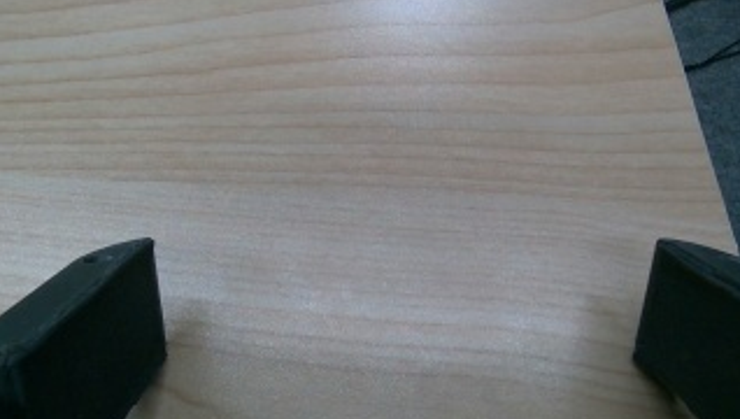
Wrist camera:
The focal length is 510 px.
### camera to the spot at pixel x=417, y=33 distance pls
The camera is 13.9cm from the spot at pixel x=417, y=33.

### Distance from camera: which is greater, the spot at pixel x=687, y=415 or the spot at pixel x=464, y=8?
Farther: the spot at pixel x=464, y=8

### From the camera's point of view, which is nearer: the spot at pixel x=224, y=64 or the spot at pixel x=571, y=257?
That would be the spot at pixel x=571, y=257.

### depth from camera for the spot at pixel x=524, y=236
I'd say 11.0cm.

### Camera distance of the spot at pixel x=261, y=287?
10.4cm.

